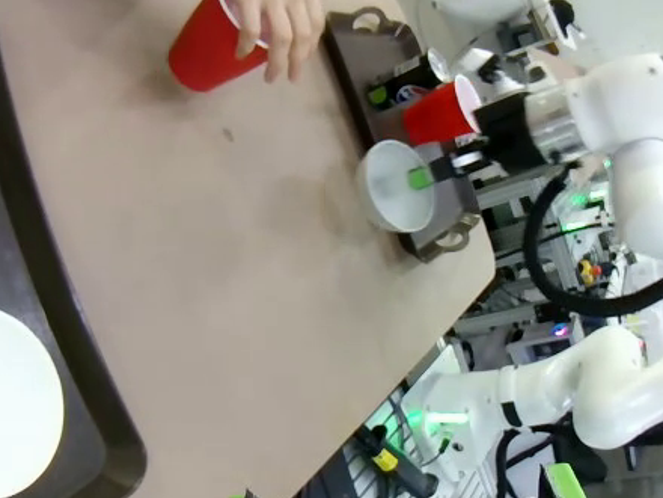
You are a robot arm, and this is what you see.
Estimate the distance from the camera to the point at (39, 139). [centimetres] 40.7 cm
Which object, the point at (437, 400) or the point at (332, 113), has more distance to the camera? The point at (437, 400)
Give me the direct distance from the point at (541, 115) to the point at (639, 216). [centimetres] 13.7 cm
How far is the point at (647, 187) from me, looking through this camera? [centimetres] 44.3 cm
